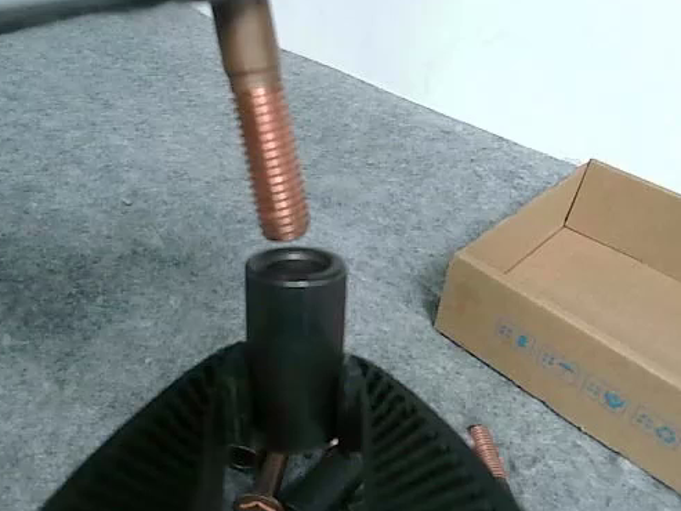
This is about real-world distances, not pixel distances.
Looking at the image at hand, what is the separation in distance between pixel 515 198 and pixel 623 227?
0.255 ft

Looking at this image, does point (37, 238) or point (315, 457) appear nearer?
point (315, 457)

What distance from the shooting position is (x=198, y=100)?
0.53m

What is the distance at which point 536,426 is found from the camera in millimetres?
286

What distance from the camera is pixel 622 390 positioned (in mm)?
262

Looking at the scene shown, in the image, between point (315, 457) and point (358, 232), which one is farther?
point (358, 232)

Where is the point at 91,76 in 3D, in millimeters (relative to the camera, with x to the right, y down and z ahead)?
(-218, -157, 542)

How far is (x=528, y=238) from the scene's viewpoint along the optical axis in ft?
1.20

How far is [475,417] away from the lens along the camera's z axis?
286 mm

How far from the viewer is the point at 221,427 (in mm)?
110

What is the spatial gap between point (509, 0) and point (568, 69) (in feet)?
0.22

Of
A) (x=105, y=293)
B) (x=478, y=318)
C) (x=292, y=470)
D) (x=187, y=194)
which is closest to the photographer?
(x=292, y=470)

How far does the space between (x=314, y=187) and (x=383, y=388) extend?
1.052 feet

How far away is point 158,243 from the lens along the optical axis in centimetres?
36.6

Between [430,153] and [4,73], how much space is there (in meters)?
0.37

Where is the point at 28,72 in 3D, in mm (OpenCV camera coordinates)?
(-273, -160, 539)

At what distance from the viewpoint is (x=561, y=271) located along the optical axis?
37.5cm

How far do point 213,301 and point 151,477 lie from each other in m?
0.24

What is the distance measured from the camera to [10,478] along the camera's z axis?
24.2cm

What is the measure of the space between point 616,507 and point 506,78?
0.34m

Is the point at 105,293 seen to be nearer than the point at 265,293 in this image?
No

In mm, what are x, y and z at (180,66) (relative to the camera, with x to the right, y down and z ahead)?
(-150, -176, 577)

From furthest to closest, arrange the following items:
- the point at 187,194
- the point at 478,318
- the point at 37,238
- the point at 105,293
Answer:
1. the point at 187,194
2. the point at 37,238
3. the point at 105,293
4. the point at 478,318
